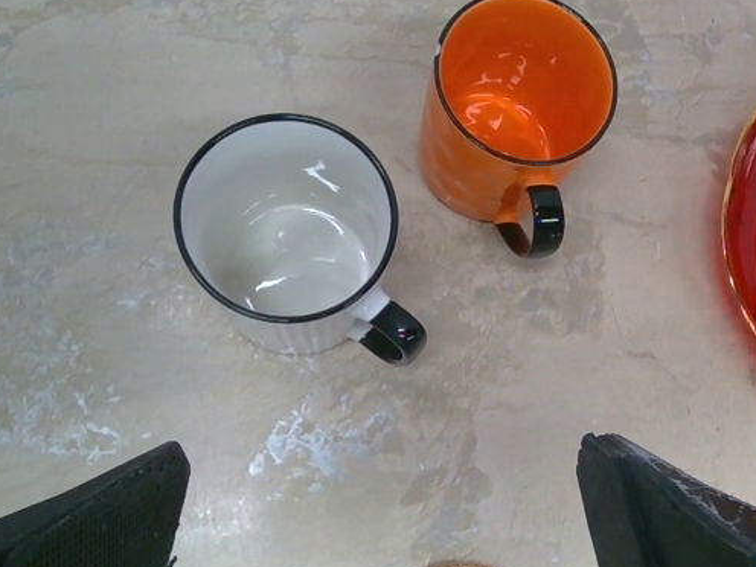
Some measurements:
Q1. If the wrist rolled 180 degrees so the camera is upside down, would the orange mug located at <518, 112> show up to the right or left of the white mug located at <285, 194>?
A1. left

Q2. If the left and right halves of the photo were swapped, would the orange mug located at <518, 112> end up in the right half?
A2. no

